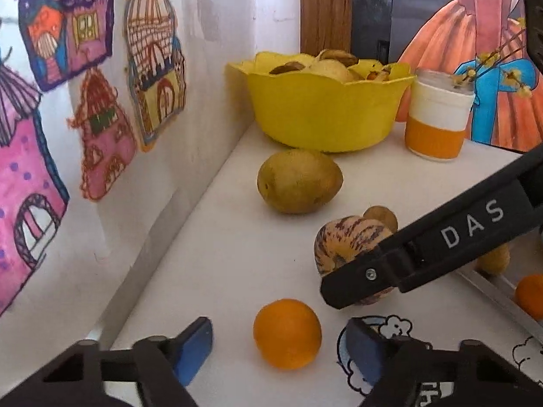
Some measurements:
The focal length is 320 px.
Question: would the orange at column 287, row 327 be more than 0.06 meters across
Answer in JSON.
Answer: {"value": false}

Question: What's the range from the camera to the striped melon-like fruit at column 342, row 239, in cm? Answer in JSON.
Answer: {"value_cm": 16.5}

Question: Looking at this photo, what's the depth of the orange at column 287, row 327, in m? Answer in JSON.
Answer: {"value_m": 0.140}

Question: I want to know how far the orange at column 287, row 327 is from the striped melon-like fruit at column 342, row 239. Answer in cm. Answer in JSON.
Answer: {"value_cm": 5.5}

